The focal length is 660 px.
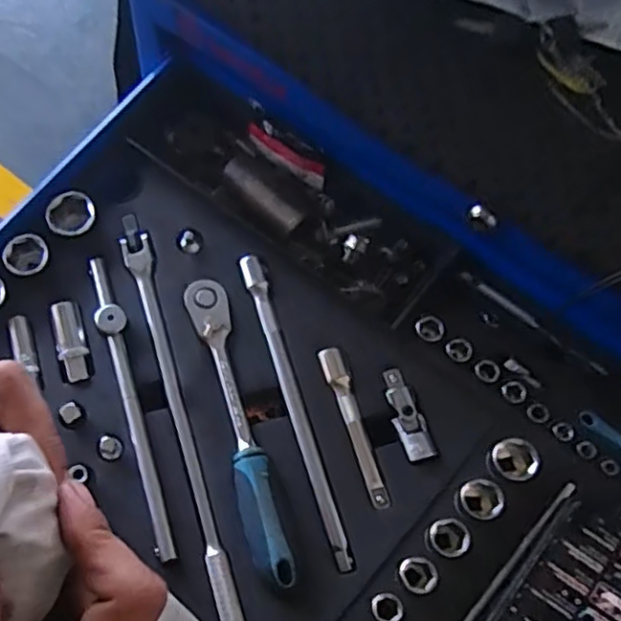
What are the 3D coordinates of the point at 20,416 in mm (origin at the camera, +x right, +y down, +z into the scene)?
(-108, 39, 231)

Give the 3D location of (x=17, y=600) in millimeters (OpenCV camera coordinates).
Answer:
(-98, 96, 196)

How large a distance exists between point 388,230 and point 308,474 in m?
0.22

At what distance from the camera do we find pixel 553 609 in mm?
439

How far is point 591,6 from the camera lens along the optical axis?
1.850 ft

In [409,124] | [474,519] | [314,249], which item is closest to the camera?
[474,519]

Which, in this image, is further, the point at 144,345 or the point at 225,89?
the point at 225,89

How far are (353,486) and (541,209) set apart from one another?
22.3cm

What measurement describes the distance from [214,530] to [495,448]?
20.7 cm

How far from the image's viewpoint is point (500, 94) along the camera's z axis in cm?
53.2

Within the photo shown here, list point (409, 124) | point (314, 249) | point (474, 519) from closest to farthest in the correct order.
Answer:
point (474, 519), point (409, 124), point (314, 249)

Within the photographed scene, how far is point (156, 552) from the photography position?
1.401 ft

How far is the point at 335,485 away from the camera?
474 millimetres

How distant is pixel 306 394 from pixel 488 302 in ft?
0.52

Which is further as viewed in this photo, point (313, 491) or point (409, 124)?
point (409, 124)

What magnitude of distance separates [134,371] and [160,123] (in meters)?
0.24

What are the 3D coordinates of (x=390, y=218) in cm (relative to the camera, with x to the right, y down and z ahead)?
(6.0, -6.9, 58.7)

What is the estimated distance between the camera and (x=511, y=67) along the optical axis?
1.770 feet

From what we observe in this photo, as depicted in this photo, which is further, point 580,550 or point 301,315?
point 301,315

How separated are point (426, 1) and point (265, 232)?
195 mm

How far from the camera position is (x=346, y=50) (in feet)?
1.73

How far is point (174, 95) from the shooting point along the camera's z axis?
607 millimetres

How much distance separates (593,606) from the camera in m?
0.44
